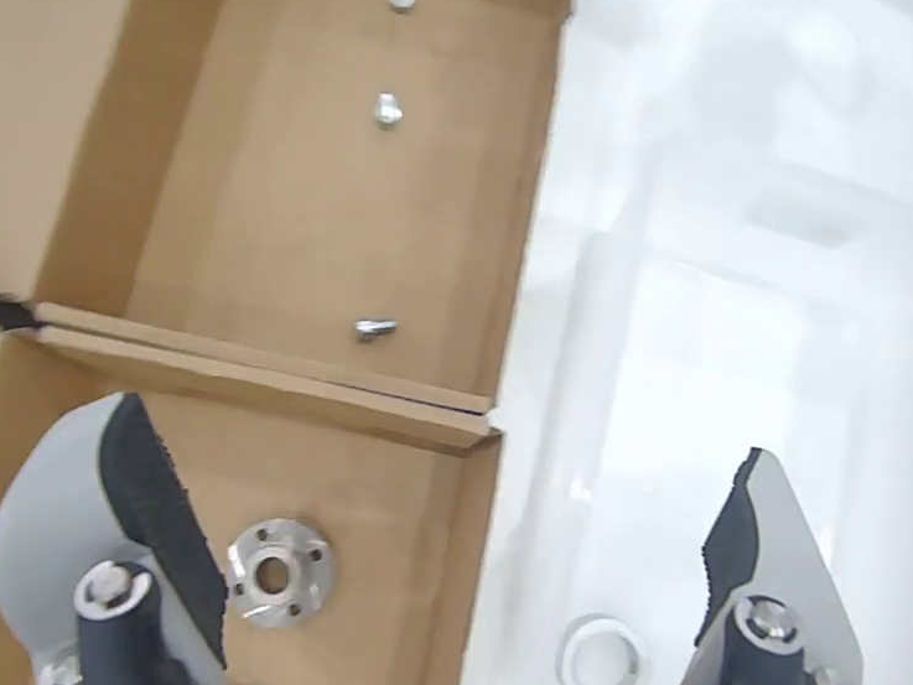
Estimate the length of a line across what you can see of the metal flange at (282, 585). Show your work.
True size ≈ 5.6 cm
Edge pixels: (277, 517), (286, 626)
Apparent size = √((286 - 277)² + (626 - 517)²) = 109 px
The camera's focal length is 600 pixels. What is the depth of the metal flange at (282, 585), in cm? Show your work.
Distance = focal length × true size / apparent size = 600 × 5.6 / 109 = 30.8 cm
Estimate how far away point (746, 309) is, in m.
0.359
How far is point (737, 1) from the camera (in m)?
0.386
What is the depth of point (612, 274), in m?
0.354
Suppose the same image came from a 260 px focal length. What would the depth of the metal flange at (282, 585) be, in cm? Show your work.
Distance = focal length × true size / apparent size = 260 × 5.6 / 109 = 13.4 cm
